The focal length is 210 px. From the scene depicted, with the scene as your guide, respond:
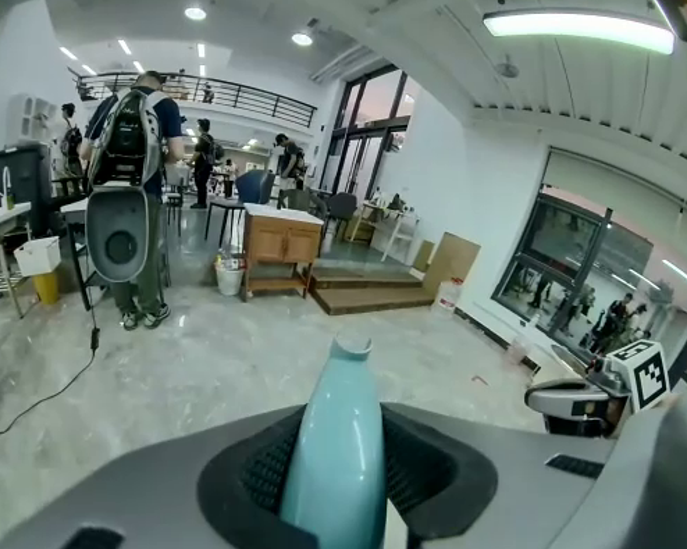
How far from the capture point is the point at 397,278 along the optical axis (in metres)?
2.736

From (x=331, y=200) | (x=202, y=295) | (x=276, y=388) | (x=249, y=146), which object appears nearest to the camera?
(x=276, y=388)

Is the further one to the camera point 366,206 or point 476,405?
point 366,206

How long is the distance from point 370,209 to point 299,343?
9.619 feet

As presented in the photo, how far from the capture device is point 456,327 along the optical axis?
234.1cm

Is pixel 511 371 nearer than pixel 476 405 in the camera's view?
No

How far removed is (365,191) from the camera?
4763 mm

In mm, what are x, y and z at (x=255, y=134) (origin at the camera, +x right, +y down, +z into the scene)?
(-2702, -4477, 5816)

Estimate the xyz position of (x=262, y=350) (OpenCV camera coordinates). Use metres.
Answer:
(-0.517, 0.476, 1.217)

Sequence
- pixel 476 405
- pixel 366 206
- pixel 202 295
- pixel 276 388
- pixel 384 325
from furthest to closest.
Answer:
pixel 366 206 > pixel 384 325 > pixel 202 295 > pixel 476 405 > pixel 276 388

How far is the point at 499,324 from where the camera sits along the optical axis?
2.263m

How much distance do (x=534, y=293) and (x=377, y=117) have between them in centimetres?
481.8

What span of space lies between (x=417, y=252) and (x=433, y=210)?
68.1 cm

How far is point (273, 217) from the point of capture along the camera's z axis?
1.510 metres

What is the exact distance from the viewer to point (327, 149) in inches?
230.86

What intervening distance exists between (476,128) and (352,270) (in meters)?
2.712

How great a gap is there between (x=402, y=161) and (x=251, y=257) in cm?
325.8

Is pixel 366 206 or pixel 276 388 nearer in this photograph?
pixel 276 388

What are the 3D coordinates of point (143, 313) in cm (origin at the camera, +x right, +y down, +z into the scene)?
(-128.1, 20.9, 102.6)

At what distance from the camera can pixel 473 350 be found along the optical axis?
6.277 ft

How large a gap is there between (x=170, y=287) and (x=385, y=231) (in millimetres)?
3100

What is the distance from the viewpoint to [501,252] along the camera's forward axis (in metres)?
2.308

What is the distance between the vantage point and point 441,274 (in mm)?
2878
